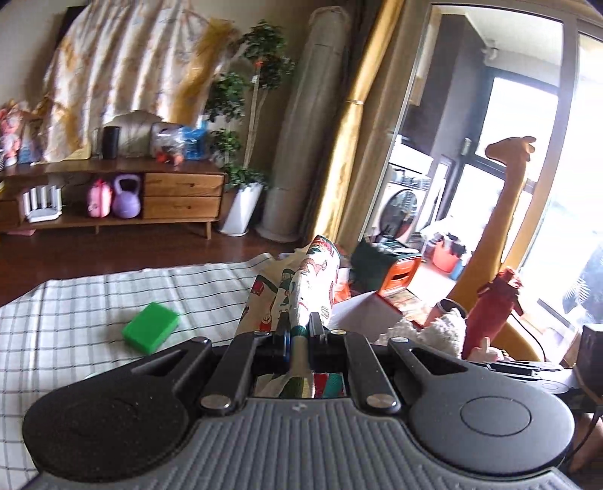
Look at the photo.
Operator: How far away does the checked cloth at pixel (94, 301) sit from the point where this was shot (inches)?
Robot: Estimated at 18.0 inches.
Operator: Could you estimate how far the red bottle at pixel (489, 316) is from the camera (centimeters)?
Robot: I'd estimate 53.7 centimeters.
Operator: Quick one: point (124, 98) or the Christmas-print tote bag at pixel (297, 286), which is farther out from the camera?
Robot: It would be point (124, 98).
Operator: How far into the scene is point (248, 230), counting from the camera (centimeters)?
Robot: Roughly 203.7 centimeters from the viewpoint.
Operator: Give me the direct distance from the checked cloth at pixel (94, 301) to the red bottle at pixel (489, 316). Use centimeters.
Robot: 86.6 centimeters
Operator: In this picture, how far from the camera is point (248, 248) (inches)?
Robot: Looks like 71.8 inches.
